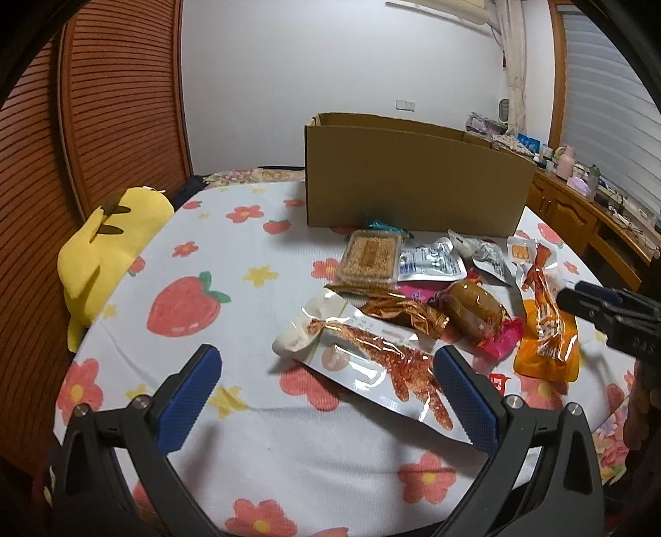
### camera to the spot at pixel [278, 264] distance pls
9.7 inches

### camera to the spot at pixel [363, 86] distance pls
63.2 inches

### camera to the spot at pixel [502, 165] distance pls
9.2 inches

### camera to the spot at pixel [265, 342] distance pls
6.9 inches

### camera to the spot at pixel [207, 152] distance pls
72.5 inches

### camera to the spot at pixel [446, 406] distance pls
4.7 inches

